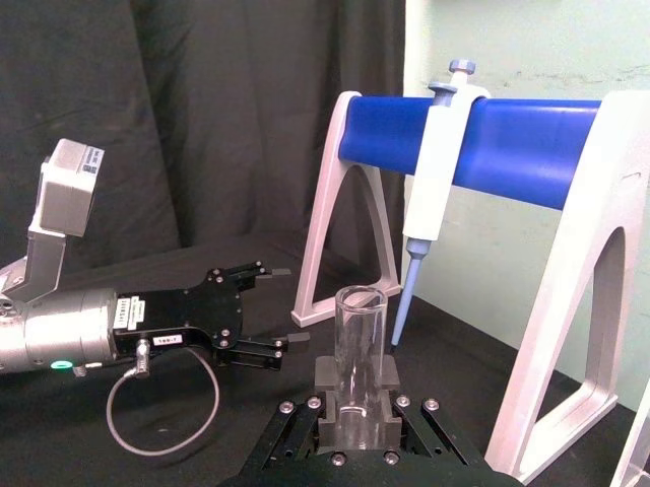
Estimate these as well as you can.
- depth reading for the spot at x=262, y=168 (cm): 78.4
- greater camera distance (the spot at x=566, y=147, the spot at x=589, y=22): spot at x=589, y=22
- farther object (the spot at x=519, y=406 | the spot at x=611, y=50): spot at x=611, y=50
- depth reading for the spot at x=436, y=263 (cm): 93.2
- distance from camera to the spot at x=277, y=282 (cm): 61.7
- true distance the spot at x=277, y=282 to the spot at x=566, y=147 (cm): 44.6
